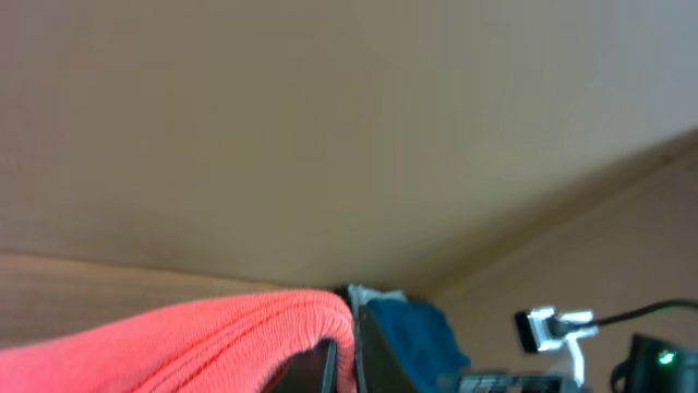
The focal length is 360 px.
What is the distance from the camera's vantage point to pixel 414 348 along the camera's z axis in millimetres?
602

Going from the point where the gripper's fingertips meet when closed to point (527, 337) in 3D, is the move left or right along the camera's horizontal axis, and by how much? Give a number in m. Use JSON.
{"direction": "right", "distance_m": 0.175}

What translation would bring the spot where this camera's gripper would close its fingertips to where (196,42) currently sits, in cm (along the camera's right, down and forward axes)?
(-11.6, -15.3, 17.5)

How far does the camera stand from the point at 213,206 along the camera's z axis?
0.417 meters

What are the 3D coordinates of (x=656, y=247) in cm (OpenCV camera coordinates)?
(55.6, 9.0, 63.4)

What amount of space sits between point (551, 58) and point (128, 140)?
1.482ft

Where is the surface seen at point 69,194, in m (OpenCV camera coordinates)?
(-0.267, -0.002, 0.334)

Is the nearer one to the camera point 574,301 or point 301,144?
point 301,144

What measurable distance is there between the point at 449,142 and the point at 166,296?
0.420m

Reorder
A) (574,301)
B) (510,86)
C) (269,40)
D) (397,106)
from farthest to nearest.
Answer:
(574,301) → (510,86) → (397,106) → (269,40)

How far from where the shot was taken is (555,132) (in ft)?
1.724

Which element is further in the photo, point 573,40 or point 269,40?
point 573,40

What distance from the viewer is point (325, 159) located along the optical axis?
419 millimetres

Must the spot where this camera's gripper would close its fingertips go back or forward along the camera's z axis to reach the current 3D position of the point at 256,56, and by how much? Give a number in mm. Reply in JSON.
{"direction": "forward", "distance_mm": 198}

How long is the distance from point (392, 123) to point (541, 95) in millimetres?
205

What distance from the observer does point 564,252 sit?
73.1 centimetres

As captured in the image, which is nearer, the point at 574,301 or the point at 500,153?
the point at 500,153

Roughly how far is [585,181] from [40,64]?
2.690ft

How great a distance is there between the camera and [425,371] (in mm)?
587

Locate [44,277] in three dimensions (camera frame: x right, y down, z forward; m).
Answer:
(-0.324, 0.085, 0.371)

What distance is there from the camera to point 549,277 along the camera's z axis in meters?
0.733

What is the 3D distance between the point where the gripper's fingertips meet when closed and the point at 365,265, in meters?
0.561

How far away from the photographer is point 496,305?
0.787m

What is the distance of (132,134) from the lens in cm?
31.1

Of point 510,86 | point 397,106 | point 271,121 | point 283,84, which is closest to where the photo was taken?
point 283,84

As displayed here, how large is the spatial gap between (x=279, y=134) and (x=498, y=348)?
0.674 meters

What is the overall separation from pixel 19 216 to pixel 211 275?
9.48 inches
